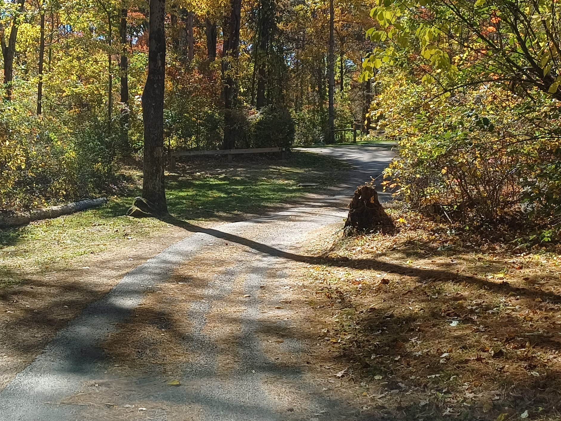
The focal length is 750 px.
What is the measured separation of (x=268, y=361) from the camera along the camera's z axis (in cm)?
664

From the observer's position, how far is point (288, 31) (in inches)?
1736

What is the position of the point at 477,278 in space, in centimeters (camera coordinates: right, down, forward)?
(207, 71, 840)

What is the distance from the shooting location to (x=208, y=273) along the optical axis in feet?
33.4

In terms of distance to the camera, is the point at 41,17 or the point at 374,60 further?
the point at 41,17

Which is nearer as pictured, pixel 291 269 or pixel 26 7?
pixel 291 269

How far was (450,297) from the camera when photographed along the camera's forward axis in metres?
7.78

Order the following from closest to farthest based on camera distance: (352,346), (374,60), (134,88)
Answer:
(374,60) < (352,346) < (134,88)

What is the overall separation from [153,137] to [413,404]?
10.7 m

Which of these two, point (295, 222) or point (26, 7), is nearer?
point (295, 222)

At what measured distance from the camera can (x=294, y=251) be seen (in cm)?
1194

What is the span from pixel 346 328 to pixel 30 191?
10695mm

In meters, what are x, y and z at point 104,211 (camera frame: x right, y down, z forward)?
(-3.83, 0.04, 15.93)

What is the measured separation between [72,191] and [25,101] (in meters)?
3.65

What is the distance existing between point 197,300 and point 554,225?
158 inches

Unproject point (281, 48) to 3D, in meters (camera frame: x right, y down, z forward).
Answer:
(0.03, -7.34, 33.82)

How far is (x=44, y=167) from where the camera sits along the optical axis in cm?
1667

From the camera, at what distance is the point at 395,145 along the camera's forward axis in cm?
1702

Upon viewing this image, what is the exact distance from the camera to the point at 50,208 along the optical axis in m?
15.5

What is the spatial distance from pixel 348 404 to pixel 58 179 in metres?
12.7

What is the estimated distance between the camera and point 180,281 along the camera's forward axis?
953cm

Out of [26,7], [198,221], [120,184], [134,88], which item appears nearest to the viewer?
[198,221]

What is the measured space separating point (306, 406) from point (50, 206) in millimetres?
11340
